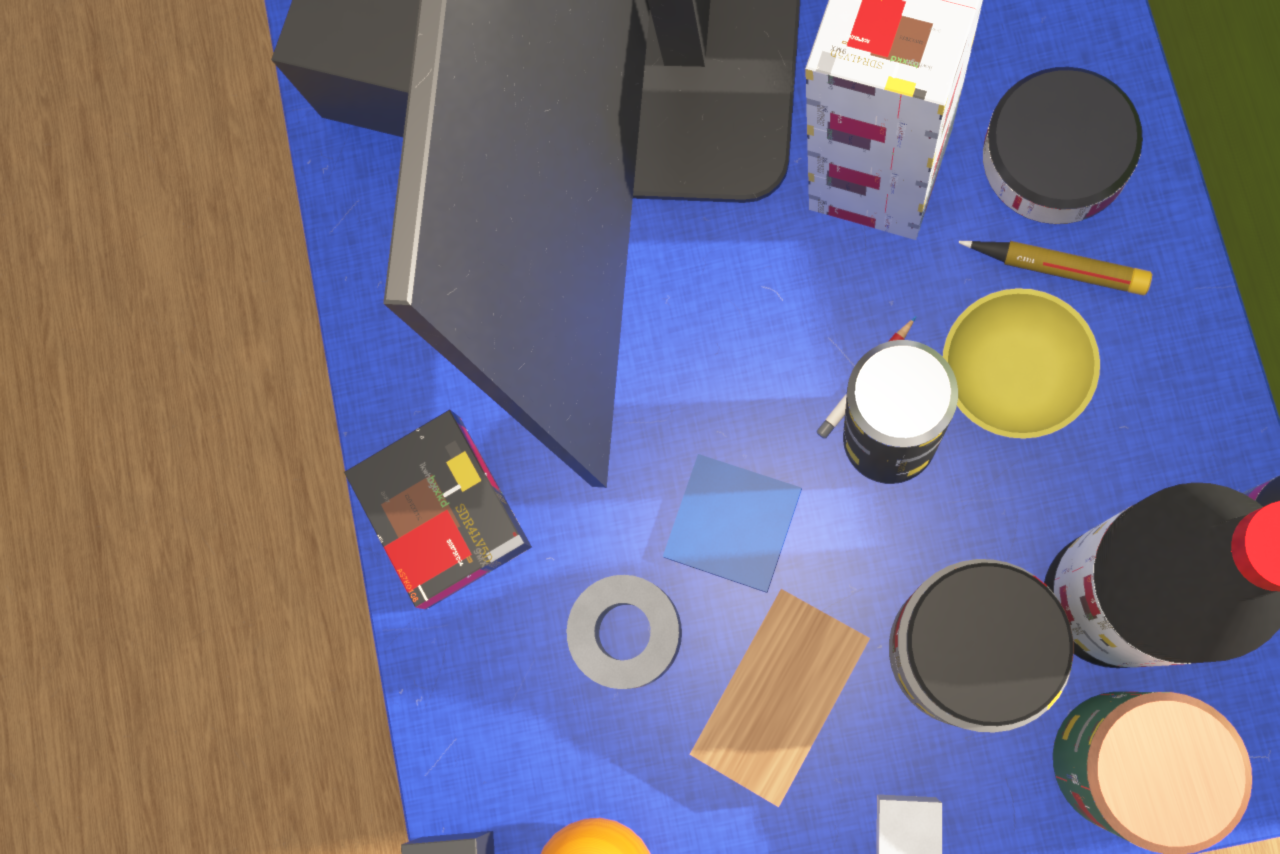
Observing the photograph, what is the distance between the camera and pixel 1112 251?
81.1cm

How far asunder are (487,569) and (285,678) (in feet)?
3.470

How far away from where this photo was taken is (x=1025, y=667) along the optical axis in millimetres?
653

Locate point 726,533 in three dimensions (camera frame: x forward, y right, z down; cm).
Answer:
(80.1, 4.9, 6.1)

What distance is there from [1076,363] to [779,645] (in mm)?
231

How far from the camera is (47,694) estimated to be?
5.944 ft

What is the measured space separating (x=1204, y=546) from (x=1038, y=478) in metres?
0.257

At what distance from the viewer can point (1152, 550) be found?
573 millimetres

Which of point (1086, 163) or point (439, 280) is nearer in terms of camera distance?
point (439, 280)

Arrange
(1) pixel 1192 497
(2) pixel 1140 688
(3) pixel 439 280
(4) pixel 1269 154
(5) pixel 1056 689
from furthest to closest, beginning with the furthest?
1. (4) pixel 1269 154
2. (2) pixel 1140 688
3. (5) pixel 1056 689
4. (1) pixel 1192 497
5. (3) pixel 439 280

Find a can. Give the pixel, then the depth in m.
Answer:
(897, 410), 0.675 m

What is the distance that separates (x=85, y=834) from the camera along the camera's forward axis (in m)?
1.772

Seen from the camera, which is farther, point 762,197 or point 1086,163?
point 762,197

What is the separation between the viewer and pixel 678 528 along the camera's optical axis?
80.5 centimetres

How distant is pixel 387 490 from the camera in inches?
31.98

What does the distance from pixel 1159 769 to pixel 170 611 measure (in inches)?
56.56

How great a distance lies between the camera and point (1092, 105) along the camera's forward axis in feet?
2.598

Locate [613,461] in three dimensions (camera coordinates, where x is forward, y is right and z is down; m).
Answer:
(0.825, -0.016, 0.020)
